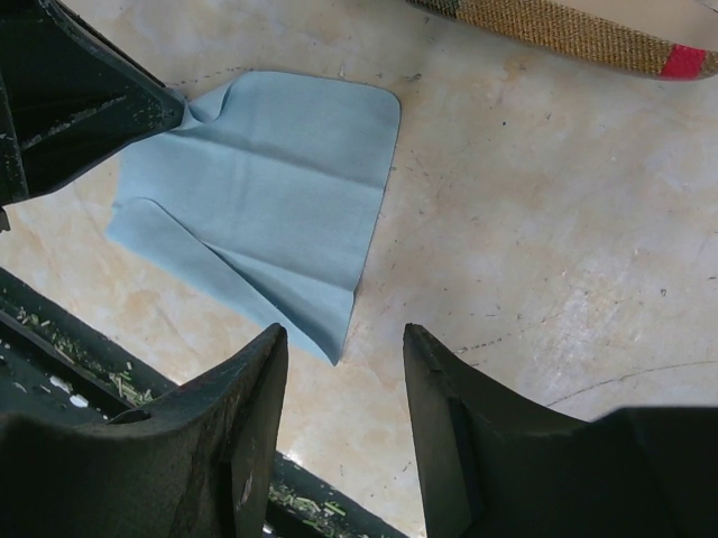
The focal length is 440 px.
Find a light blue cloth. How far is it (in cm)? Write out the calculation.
Pixel: (252, 201)
Opposite edges: (219, 299), (279, 73)
Span in pixels = √((279 - 219)² + (299 - 73)²) = 234 px
Actual span ≈ 11.0 cm
Depth = focal length · actual span / span in pixels = 440 · 11.0 / 234 = 20.7 cm
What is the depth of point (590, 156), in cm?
16.9
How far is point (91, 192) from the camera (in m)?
0.230
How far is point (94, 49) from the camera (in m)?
0.147
